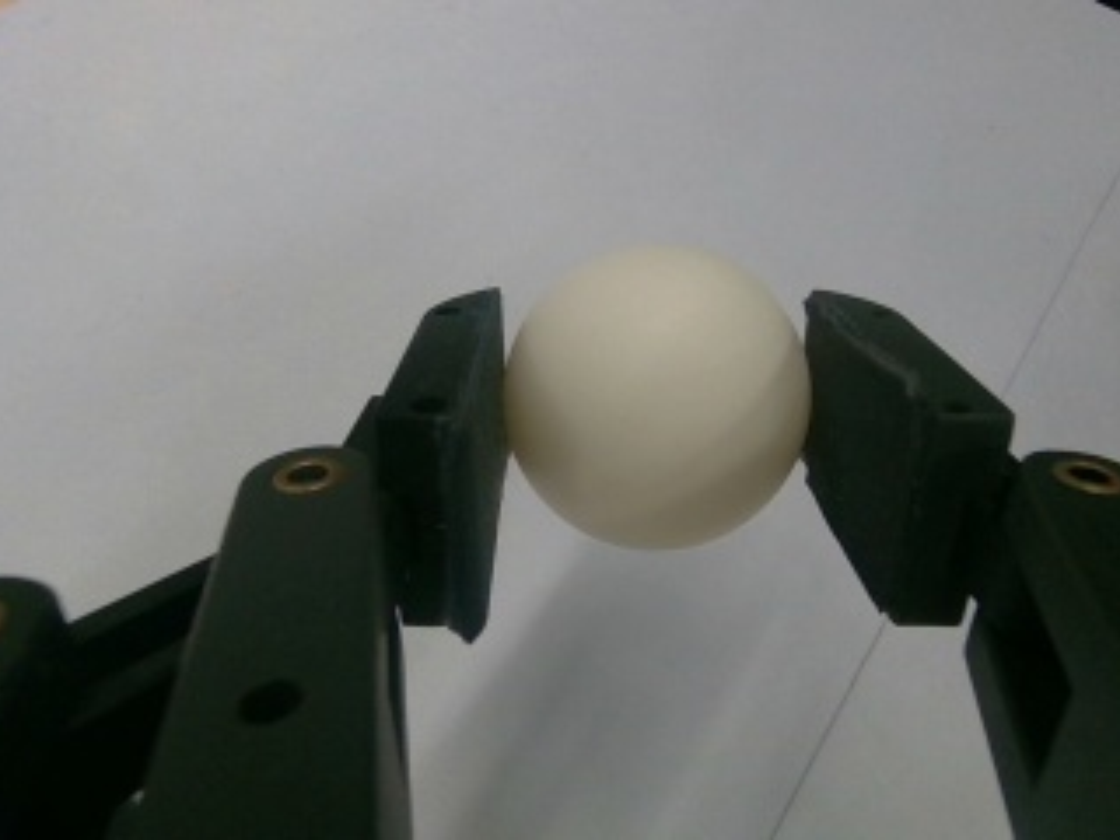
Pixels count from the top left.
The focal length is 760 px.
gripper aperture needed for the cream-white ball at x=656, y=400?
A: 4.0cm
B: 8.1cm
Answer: A
